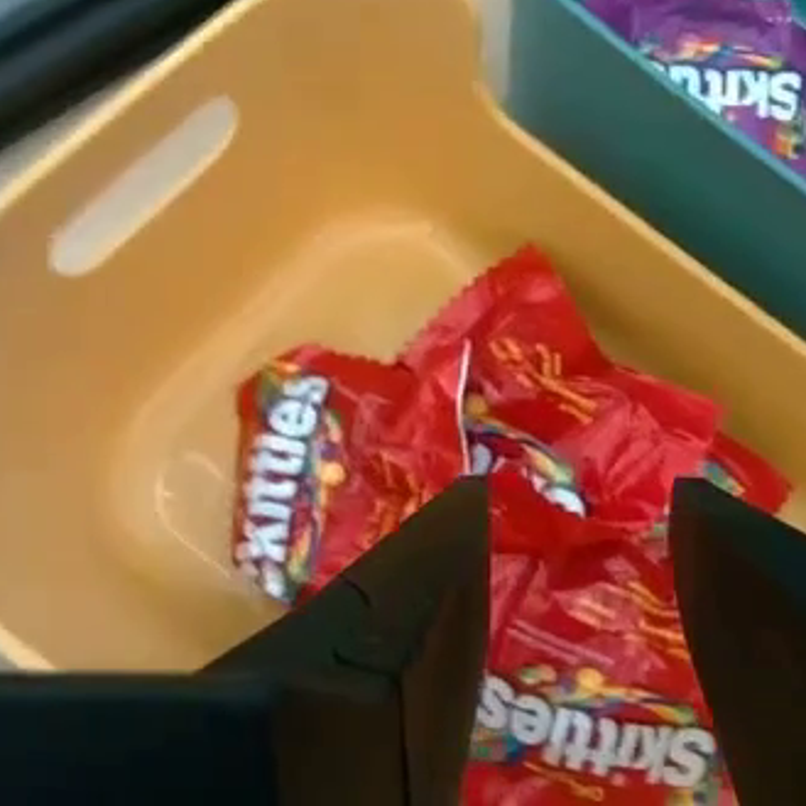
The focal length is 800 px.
From the hand's current position, the orange bin at pixel 25,390 is to the left.
The gap between the jaw tips and the red candy packet at pixel 576,657 is about 77 millimetres.
